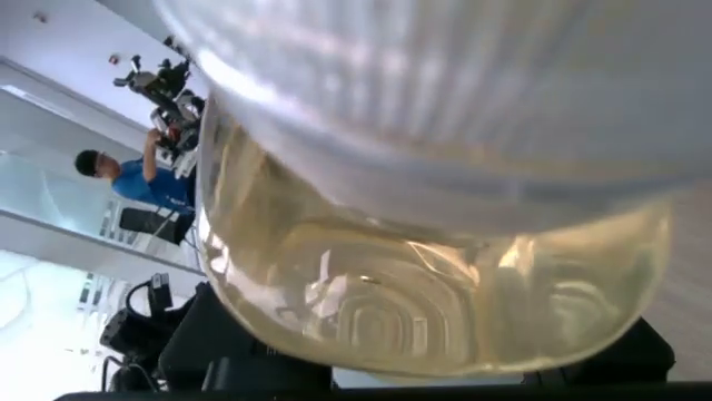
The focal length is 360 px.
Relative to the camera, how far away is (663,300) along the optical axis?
0.44m
